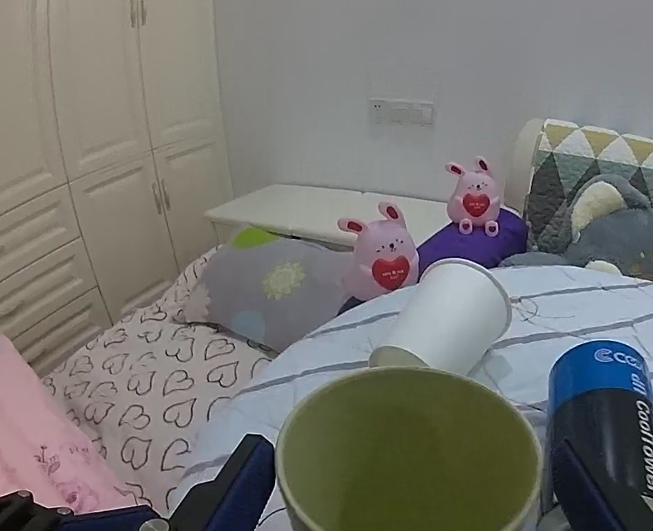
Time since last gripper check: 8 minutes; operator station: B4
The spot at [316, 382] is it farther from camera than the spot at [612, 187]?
no
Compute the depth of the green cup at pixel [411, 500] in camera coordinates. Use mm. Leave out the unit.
158
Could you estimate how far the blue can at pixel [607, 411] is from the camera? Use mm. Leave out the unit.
161
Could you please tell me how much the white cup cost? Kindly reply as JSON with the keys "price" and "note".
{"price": null, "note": "The photo does not show what the white cup cost, so I cannot tell."}
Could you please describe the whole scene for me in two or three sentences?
This is a bedroom with pale panelled cupboards along the left wall and a bed covered in patterned bedding. A green cup, a white cup and a blue and black cylindrical container are in the foreground. Two rabbit-like figures with red hearts sit further back, near some cushions and a grey plush toy.
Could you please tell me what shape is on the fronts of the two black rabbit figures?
A heart, but the rabbits are pink.
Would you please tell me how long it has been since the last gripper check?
It has been 8 minutes since the last gripper check.
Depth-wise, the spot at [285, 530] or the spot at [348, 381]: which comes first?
spot at [348, 381]
